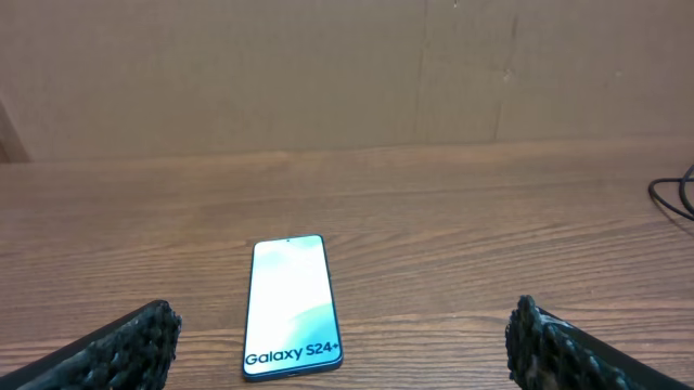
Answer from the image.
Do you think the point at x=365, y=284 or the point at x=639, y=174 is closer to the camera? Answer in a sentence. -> Between the point at x=365, y=284 and the point at x=639, y=174, the lens is nearest to the point at x=365, y=284.
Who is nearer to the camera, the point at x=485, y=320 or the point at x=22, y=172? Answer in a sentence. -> Of the point at x=485, y=320 and the point at x=22, y=172, the one in front from the camera's view is the point at x=485, y=320.
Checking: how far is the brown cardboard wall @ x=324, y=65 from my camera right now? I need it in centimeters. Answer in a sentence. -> The brown cardboard wall @ x=324, y=65 is at a depth of 55.9cm.
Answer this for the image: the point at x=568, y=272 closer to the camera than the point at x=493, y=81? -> yes
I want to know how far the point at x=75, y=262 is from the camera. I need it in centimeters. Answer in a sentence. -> From the lens, the point at x=75, y=262 is about 37.3cm away.
